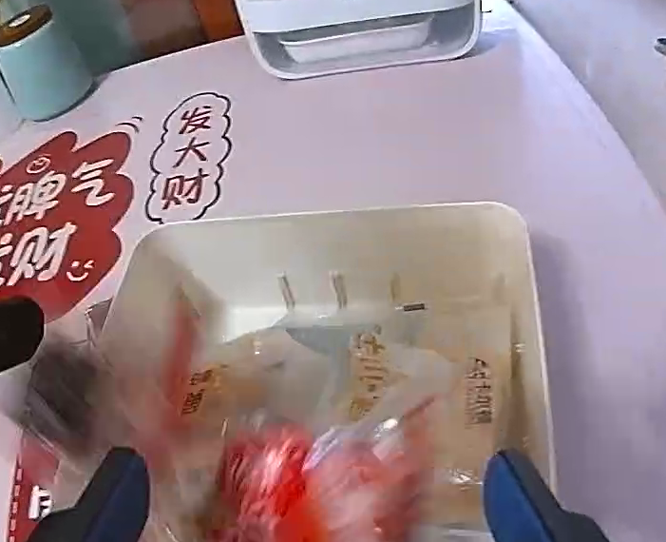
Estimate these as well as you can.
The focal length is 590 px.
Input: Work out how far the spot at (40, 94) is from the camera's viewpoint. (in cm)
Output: roughly 67.1 cm
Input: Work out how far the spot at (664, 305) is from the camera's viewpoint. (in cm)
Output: roughly 36.4 cm
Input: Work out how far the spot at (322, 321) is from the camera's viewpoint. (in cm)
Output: roughly 40.4 cm
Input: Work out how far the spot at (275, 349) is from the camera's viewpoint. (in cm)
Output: roughly 33.4 cm
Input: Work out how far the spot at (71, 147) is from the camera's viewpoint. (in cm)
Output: roughly 63.5 cm
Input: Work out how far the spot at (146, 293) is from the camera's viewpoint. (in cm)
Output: roughly 36.6 cm
